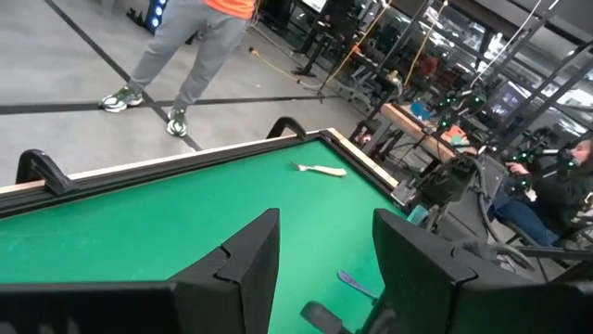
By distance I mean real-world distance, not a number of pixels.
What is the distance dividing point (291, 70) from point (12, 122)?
11.778 ft

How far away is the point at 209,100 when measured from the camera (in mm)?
2576

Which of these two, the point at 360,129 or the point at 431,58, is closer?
the point at 360,129

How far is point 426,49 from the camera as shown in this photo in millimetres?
4130

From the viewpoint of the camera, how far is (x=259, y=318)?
0.075 meters

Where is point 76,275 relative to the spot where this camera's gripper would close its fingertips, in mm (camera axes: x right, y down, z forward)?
(-248, 93, 207)

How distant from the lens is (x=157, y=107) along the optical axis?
6.914 feet

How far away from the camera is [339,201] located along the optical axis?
2.352ft

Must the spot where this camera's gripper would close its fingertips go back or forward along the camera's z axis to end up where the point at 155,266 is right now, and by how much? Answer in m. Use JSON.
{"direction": "forward", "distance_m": 0.257}

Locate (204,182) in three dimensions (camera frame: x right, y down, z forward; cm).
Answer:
(-16.8, 2.2, 52.8)

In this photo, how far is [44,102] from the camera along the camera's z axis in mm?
1609

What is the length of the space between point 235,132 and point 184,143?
50.9cm

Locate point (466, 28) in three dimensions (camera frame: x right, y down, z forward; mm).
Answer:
(2230, -1890, 3970)

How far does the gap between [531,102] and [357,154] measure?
3196 mm

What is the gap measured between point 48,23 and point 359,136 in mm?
2670

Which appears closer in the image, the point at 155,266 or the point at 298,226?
the point at 155,266

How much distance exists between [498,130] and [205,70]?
2939 mm

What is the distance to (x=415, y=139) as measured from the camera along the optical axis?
2036 millimetres

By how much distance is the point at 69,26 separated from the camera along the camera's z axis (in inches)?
91.56

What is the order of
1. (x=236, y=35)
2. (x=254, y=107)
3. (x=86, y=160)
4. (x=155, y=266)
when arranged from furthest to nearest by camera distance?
(x=254, y=107)
(x=236, y=35)
(x=86, y=160)
(x=155, y=266)

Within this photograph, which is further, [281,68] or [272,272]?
[281,68]

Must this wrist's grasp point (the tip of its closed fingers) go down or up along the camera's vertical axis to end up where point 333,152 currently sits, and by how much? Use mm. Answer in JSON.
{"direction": "up", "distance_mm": 72}

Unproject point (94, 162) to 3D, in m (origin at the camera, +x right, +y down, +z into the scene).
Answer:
(-1.019, -0.035, 1.480)

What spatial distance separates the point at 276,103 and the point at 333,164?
100.68 inches

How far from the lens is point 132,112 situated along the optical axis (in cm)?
192.3

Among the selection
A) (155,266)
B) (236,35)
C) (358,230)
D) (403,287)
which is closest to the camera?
(403,287)

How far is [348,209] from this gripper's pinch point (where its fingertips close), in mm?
617
